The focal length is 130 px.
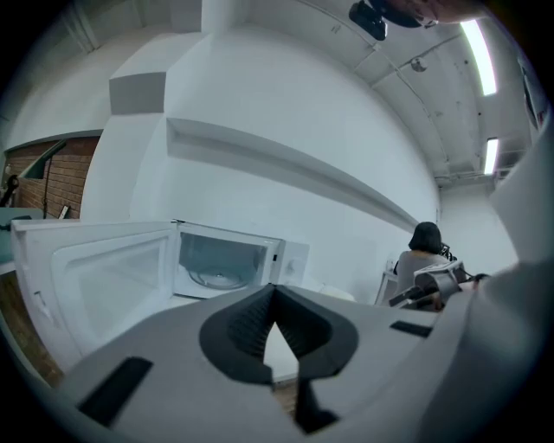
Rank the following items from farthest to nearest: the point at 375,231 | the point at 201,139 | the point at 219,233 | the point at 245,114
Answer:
the point at 375,231, the point at 201,139, the point at 245,114, the point at 219,233

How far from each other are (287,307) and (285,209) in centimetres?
73.5

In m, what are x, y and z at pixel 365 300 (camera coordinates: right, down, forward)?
(0.968, 0.866, 1.143)

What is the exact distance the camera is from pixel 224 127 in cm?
53.3

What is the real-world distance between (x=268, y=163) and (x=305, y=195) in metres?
0.317

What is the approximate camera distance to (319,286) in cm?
71.2

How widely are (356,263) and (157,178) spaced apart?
156.4cm

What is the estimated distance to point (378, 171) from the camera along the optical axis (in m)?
0.912

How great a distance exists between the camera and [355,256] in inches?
40.79

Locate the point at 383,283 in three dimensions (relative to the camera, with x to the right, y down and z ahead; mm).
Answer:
(1267, 740, 1230)

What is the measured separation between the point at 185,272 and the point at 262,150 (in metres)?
0.740

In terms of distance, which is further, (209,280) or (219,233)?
(209,280)

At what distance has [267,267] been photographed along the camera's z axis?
0.426 metres

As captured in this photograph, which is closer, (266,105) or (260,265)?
(260,265)

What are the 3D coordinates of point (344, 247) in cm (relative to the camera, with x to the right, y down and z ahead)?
(55.0, 20.5, 98.6)

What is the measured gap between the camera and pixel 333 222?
938 millimetres

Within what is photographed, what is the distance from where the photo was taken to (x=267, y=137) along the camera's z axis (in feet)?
1.958

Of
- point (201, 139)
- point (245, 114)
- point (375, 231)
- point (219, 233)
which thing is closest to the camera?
point (219, 233)

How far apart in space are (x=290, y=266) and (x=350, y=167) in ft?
2.577

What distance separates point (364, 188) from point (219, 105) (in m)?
1.131

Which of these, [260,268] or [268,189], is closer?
[260,268]

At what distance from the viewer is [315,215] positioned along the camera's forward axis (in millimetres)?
881

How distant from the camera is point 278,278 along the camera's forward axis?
0.409 meters
